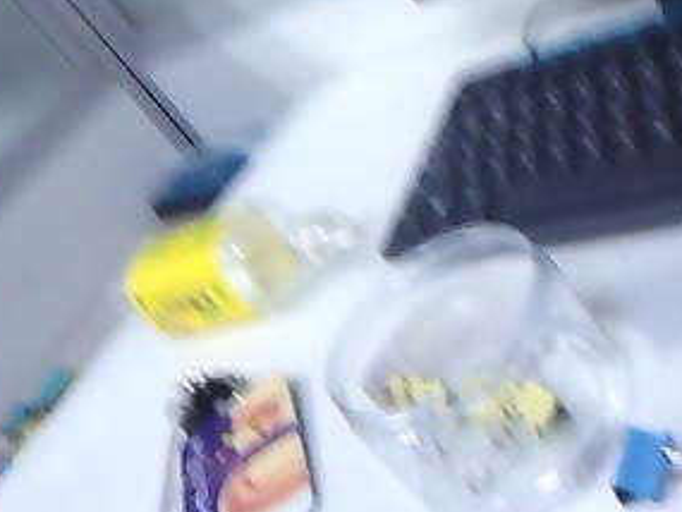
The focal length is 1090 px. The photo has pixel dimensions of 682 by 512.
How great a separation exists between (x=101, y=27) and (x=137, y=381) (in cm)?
45.4

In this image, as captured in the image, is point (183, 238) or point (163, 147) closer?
point (183, 238)

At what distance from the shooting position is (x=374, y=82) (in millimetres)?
847

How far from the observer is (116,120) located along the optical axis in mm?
1057

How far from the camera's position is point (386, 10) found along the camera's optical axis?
2.704ft

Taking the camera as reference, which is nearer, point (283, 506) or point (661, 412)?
point (661, 412)

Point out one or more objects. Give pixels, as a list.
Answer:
- round transparent plastic box (482,372)

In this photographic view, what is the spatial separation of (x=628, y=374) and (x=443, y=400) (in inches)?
2.85

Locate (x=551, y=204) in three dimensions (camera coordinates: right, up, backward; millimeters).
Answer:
(100, 24, -514)

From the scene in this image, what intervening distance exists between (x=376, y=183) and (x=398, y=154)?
27mm

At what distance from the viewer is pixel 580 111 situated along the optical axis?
1.787 feet

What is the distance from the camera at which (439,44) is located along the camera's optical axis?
82.0 cm

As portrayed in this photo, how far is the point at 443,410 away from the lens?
422mm

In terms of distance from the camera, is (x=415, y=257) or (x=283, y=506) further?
(x=415, y=257)

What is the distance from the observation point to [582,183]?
507mm

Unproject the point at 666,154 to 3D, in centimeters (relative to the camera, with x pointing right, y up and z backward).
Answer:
(14.5, 4.5, -47.9)

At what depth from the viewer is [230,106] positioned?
40.22 inches

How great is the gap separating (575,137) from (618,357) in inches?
5.41
